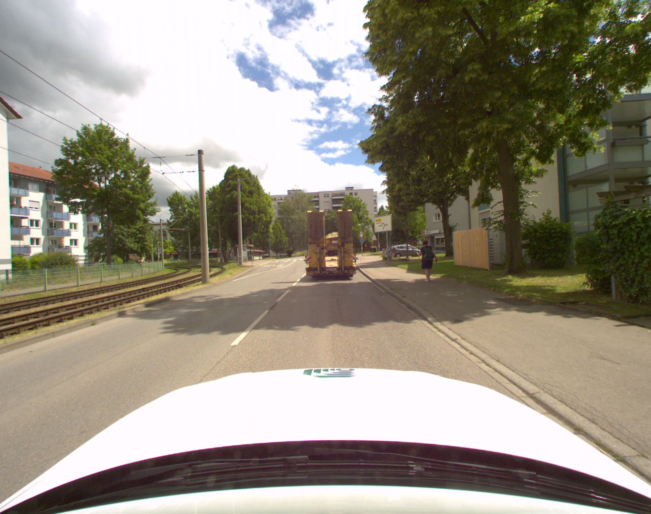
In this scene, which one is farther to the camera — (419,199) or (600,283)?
(419,199)

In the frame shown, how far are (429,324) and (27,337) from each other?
772cm

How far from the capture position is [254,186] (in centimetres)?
4731

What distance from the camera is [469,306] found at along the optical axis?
748 centimetres

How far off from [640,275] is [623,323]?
1.59 m

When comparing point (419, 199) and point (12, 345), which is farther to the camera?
point (419, 199)

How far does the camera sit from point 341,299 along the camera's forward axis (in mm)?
9890

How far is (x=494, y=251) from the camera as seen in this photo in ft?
51.9

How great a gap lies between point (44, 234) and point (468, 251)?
5954cm

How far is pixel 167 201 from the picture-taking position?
65161 millimetres

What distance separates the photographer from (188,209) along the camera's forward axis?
63.4 m

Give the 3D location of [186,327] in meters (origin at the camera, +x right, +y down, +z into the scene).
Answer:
(-2.88, 1.43, 6.60)

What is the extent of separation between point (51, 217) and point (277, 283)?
5202 centimetres

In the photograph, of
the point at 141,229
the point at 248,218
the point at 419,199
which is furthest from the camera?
the point at 248,218

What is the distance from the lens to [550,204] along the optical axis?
15.5 metres

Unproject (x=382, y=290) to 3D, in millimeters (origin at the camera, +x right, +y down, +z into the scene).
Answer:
(2135, 1229, 11927)

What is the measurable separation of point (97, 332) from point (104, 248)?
1483 inches

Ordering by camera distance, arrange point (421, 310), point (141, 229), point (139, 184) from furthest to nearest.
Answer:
point (141, 229), point (139, 184), point (421, 310)

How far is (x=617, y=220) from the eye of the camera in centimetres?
634

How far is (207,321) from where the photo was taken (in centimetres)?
706

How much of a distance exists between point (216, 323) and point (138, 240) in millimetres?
38395

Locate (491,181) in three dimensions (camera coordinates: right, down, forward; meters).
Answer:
(7.70, -3.44, 14.60)

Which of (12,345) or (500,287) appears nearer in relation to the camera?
(12,345)
